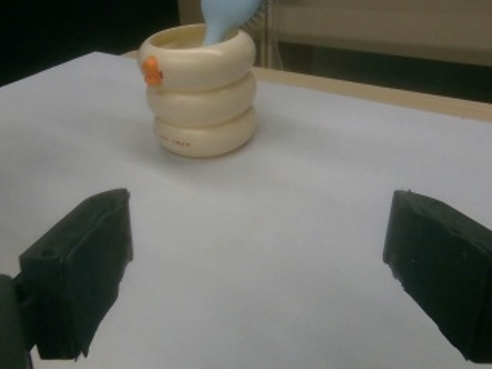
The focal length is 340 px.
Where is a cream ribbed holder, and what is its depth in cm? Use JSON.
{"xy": [199, 79], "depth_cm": 26.4}
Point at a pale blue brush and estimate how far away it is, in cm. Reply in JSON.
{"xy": [231, 20], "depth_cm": 28.8}
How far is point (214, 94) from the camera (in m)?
0.278
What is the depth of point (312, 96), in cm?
40.8
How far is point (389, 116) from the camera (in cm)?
35.8
